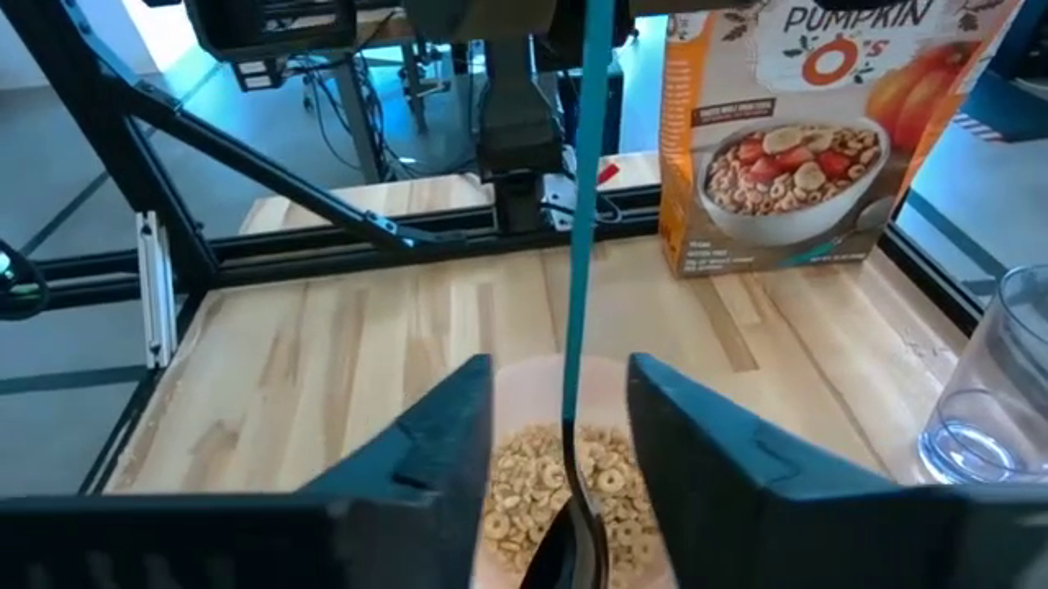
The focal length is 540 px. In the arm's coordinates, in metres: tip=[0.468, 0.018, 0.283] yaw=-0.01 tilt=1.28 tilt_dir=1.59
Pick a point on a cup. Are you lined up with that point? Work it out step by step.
Cup: at (984, 436)
Going straight down, the gripper lands: below the picture
Gap right in the picture ≈ 0.253 m
Gap up in the picture ≈ 0.131 m
Picture right, in the arm's axes = (cos(yaw), sin(yaw)) = (cos(-0.01), sin(-0.01)) = (1.000, -0.010)
Picture up, in the arm's axes = (-sin(yaw), cos(yaw)) = (0.010, 1.000)
Move = gap right · picture right + gap up · picture up = 0.253 · (1.000, -0.010) + 0.131 · (0.010, 1.000) = (0.254, 0.128) m
Target = tip + move = (0.468, 0.018) + (0.254, 0.128) = (0.722, 0.146) m
Length of the move = √(0.254² + 0.128²) = 0.284 m
Lined up (within 0.02 m)? 0.284 ≥ 0.02, so no
